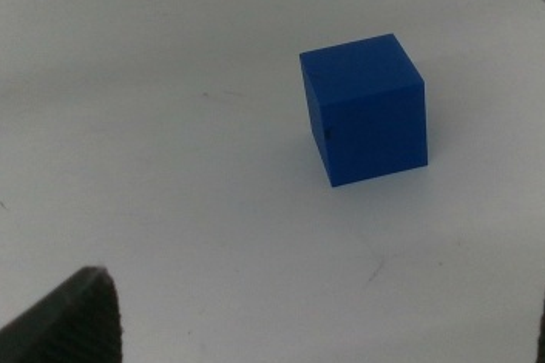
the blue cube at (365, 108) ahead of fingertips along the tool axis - 20.8 cm
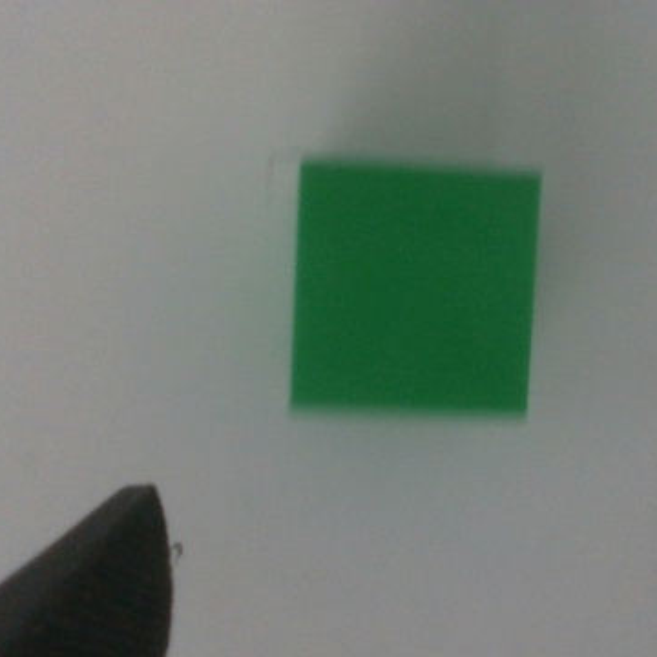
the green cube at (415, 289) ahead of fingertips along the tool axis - 5.2 cm
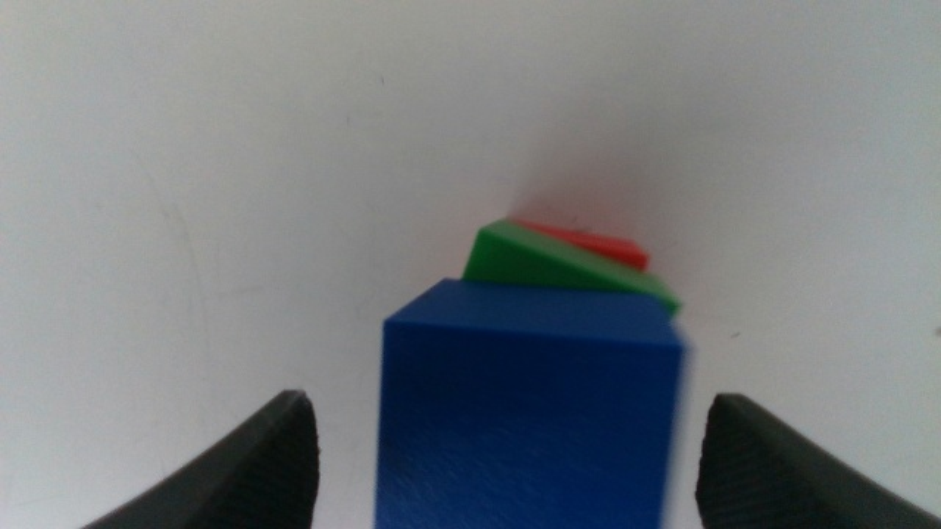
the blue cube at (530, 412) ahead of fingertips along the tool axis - 1.6 cm
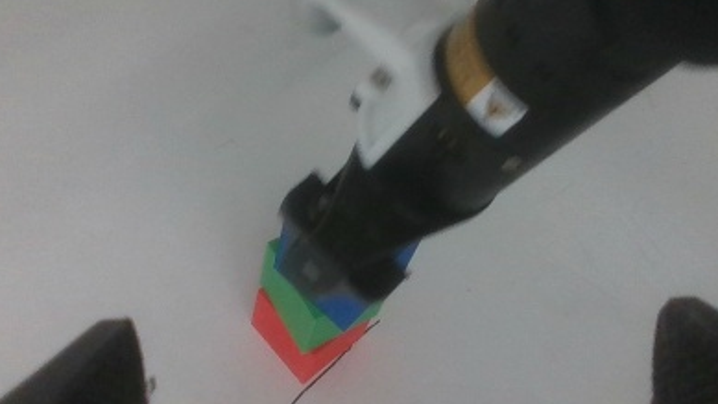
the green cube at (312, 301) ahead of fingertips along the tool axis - 26.8 cm
